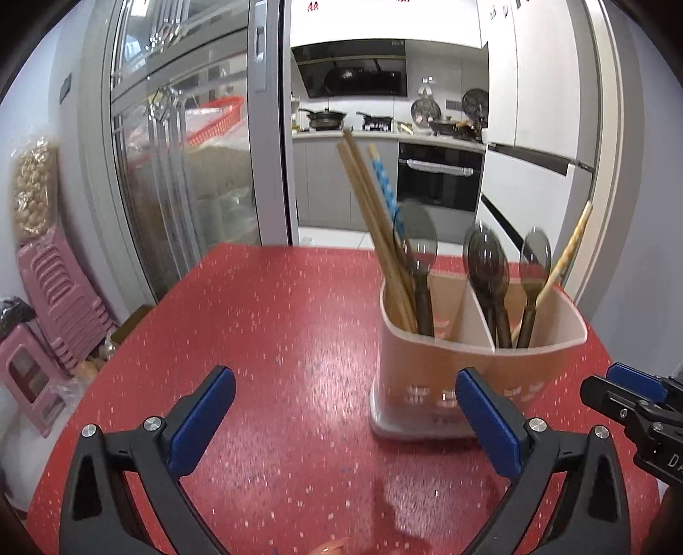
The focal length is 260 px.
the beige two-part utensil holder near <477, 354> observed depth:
13.0 centimeters
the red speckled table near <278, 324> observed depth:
34.3 centimeters
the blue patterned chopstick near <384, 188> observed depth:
18.6 centimeters
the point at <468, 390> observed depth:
9.4 centimeters
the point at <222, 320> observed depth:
34.8 centimeters
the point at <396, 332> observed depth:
14.0 centimeters
